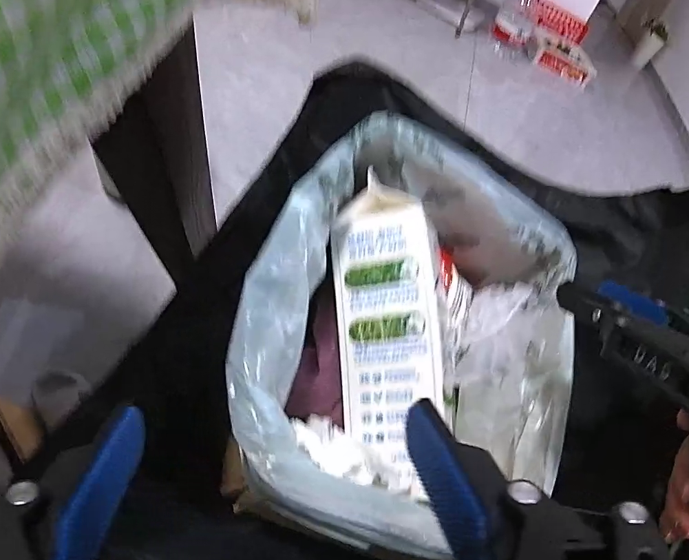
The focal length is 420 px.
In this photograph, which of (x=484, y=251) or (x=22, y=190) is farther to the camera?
(x=484, y=251)

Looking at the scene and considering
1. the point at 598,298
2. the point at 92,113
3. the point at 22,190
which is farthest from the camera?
the point at 598,298

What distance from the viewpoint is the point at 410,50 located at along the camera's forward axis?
4.466 ft

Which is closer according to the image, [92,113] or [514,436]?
[92,113]

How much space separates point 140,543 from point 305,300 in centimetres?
19.9

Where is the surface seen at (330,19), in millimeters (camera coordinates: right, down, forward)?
(-15, -957, 1350)

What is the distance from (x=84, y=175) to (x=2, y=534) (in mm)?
967

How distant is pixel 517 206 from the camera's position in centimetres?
32.2

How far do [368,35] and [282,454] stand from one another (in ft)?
4.98

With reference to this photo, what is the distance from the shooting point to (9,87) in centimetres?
7.5

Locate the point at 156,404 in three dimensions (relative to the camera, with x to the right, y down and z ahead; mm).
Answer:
(-152, 103, 312)

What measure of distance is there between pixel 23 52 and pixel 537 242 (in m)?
0.35

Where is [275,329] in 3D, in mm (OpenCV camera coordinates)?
(-33, 24, 201)

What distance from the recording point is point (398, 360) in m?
0.27

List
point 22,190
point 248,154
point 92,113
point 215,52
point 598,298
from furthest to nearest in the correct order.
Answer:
point 215,52, point 248,154, point 598,298, point 92,113, point 22,190

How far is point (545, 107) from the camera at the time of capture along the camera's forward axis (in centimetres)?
143.9

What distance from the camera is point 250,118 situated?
1016 mm

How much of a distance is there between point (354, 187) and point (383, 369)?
5.03 inches

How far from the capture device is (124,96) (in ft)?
0.52

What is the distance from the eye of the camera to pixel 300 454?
0.603 feet

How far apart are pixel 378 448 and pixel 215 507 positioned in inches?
4.93

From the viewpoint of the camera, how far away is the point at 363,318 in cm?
28.5

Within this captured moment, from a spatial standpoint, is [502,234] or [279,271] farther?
[502,234]
